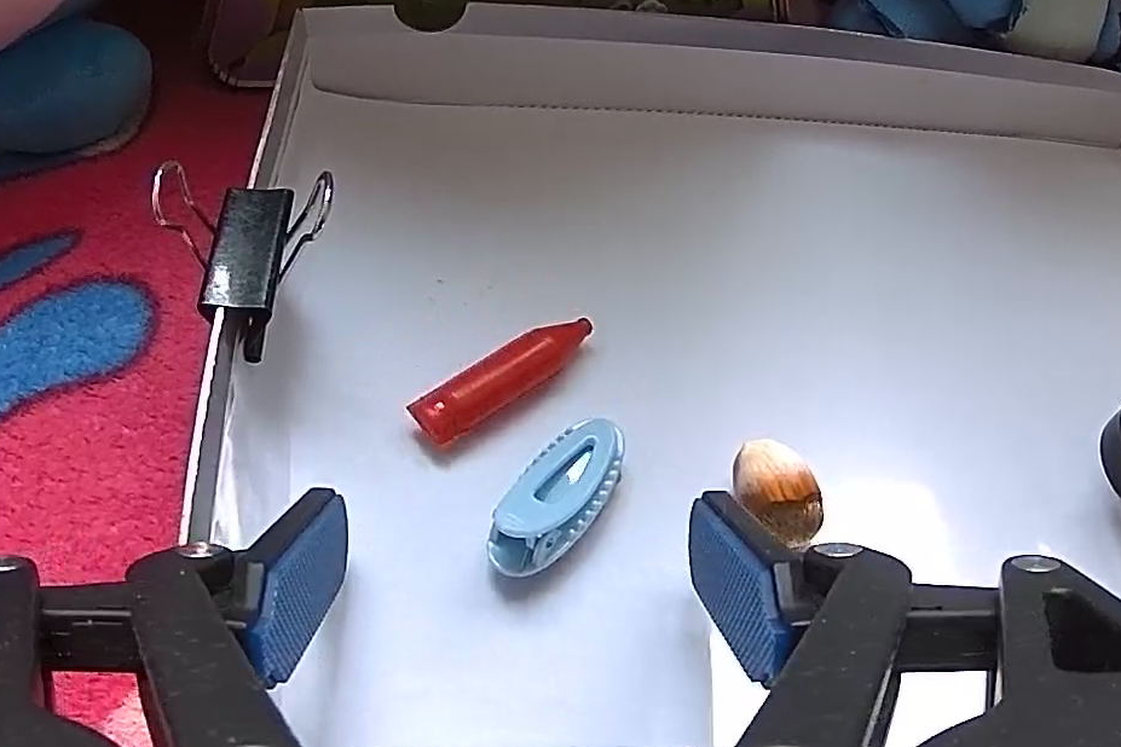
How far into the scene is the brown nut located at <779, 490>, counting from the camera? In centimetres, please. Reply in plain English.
The brown nut located at <779, 490> has a depth from the camera of 17.4 centimetres.
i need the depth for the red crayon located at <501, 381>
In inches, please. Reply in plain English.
In this image, the depth of the red crayon located at <501, 381> is roughly 7.5 inches.
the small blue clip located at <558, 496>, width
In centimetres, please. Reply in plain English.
Side to side, the width of the small blue clip located at <558, 496> is about 1.7 centimetres.
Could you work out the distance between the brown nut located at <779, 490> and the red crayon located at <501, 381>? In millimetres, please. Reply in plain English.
The brown nut located at <779, 490> and the red crayon located at <501, 381> are 63 millimetres apart.
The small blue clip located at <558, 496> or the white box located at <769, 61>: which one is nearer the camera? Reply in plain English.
In the depth comparison of the small blue clip located at <558, 496> and the white box located at <769, 61>, the closer one is the small blue clip.
